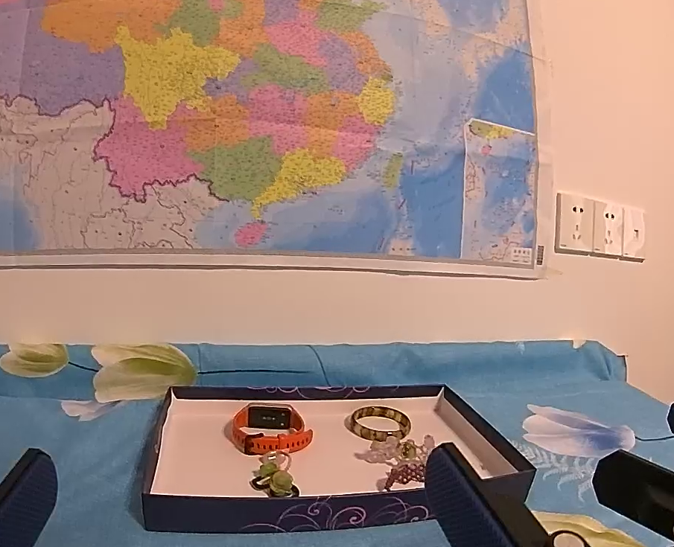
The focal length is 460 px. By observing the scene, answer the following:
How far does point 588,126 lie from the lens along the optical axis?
64.7 centimetres

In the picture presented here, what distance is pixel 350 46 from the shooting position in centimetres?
52.0

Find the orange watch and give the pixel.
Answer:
[273,429]

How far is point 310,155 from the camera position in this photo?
526 millimetres

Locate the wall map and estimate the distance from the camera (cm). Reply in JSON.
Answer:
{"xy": [214, 65], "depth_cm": 47.9}

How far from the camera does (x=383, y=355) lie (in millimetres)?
567

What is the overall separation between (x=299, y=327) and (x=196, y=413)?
175 millimetres

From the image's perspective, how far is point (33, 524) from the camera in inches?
2.90

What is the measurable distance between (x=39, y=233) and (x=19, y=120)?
143 mm

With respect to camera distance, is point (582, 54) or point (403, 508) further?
point (582, 54)

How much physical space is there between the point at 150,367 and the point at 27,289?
179 mm

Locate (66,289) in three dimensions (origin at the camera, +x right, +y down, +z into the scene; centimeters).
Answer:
(-31.1, 1.3, 46.5)

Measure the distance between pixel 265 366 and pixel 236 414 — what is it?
0.319 feet

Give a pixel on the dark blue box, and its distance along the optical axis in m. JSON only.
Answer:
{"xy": [310, 515], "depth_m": 0.271}

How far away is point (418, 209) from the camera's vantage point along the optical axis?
1.887 feet

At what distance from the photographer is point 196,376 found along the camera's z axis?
0.496 m

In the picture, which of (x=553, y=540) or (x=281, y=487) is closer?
(x=553, y=540)

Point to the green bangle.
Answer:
(377, 422)

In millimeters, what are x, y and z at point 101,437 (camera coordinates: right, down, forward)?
(-205, 145, 348)

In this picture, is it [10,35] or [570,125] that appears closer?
[10,35]

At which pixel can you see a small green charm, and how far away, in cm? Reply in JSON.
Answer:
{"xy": [273, 481], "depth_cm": 31.1}

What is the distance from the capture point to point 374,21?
1.722ft
